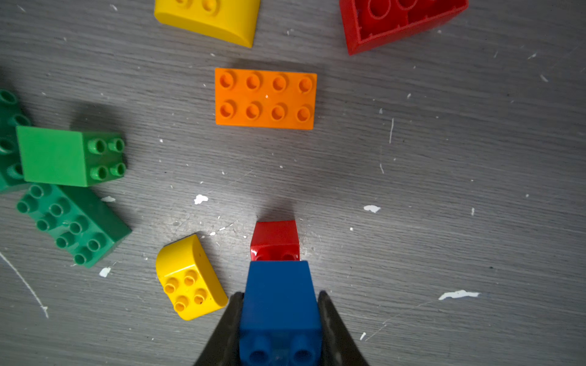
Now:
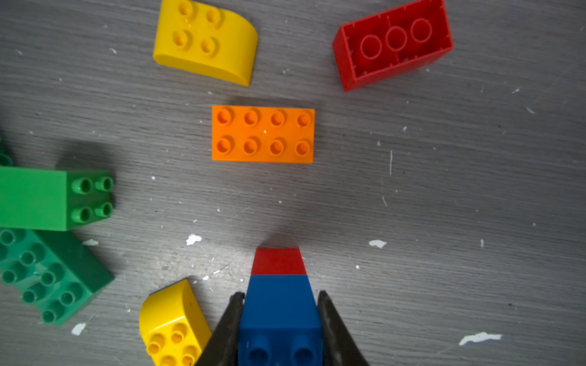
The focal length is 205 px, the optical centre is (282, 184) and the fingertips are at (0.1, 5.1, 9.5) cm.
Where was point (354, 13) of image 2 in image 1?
out of view
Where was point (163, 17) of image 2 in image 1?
out of view
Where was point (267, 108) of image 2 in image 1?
[269, 72]
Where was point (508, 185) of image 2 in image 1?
[507, 156]
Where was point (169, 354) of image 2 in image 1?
[183, 294]
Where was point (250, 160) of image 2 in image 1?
[252, 125]
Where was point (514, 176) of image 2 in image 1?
[514, 148]
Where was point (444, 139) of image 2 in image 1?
[448, 108]
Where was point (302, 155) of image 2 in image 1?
[302, 121]
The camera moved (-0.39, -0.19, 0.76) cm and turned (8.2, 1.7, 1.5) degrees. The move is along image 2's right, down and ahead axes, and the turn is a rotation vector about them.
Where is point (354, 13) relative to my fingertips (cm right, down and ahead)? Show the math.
In image 1: out of view, so can't triangulate
Depth by eye ≈ 13.8 cm
Right of the camera ≈ 4.9 cm
Down from the camera ≈ -10.8 cm
From the fingertips = (right, down, depth) − fingertips = (4.9, -10.8, 13.8) − (0.1, 5.1, 9.5) = (4.8, -15.9, 4.3) cm
Between the fingers? no
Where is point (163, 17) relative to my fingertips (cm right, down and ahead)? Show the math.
In image 1: out of view, so can't triangulate
Depth by eye ≈ 11.8 cm
Right of the camera ≈ -6.8 cm
Down from the camera ≈ -9.0 cm
From the fingertips = (right, down, depth) − fingertips = (-6.8, -9.0, 11.8) − (0.1, 5.1, 9.5) = (-6.9, -14.1, 2.3) cm
Between the fingers? no
